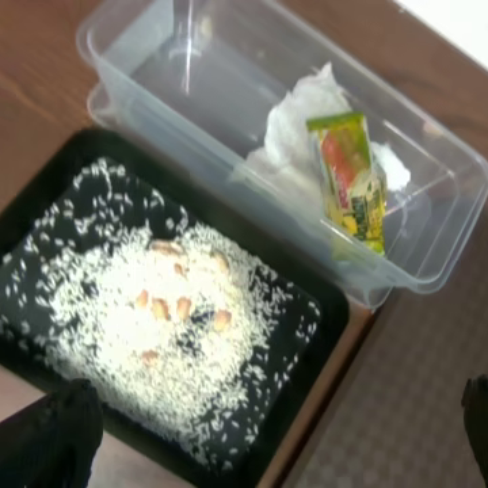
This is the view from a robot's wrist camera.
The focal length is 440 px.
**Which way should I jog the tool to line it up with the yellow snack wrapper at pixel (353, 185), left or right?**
right

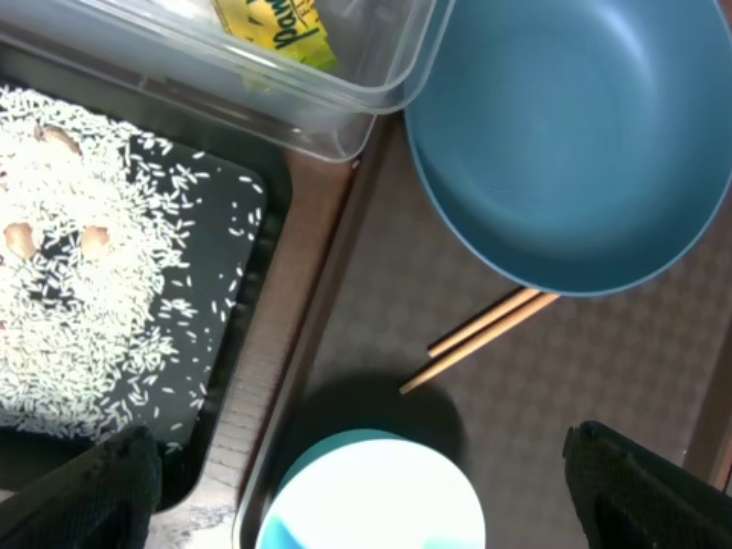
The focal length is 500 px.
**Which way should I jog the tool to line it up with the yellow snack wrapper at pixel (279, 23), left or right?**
left

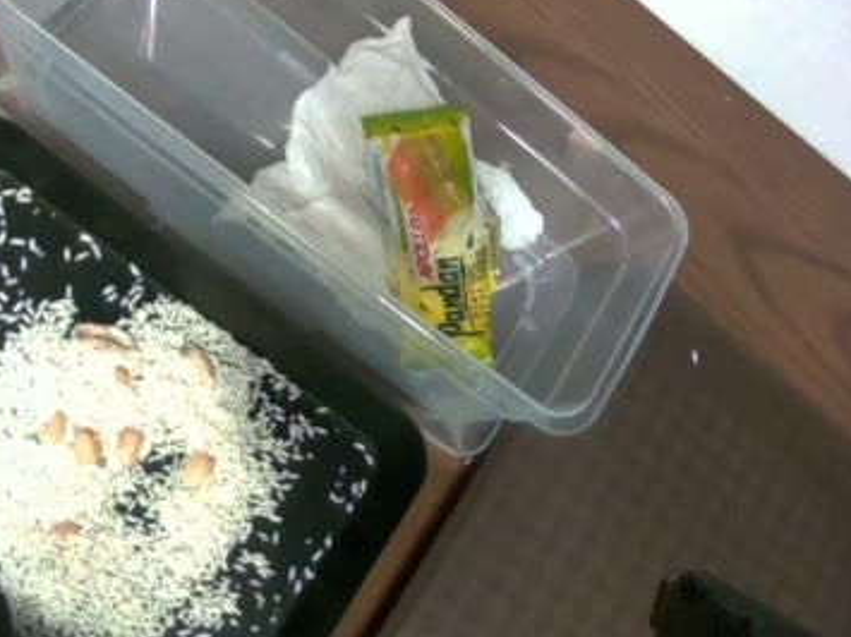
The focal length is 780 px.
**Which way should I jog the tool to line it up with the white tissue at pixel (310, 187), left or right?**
left

